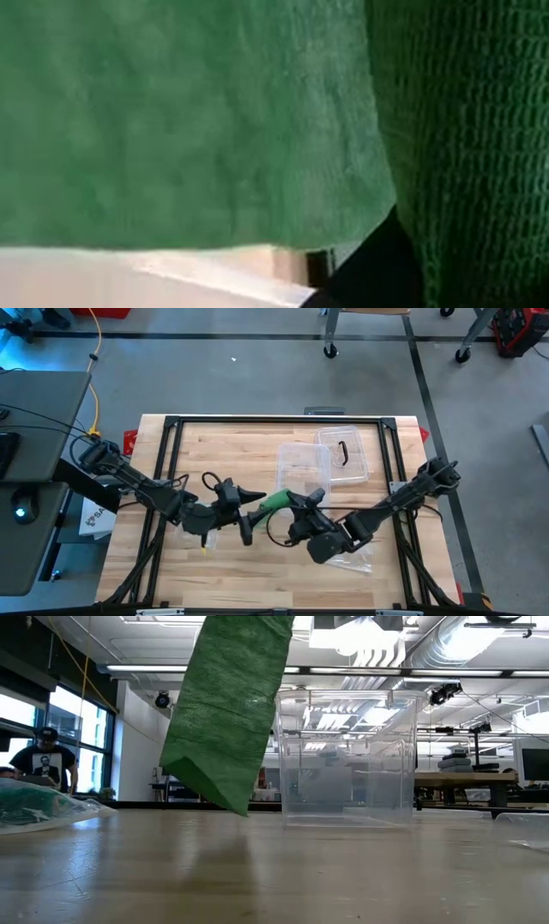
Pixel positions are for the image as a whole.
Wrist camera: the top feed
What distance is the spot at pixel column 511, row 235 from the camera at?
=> 79mm
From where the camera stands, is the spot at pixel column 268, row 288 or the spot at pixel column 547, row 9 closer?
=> the spot at pixel column 547, row 9
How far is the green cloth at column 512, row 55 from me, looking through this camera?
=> 71mm
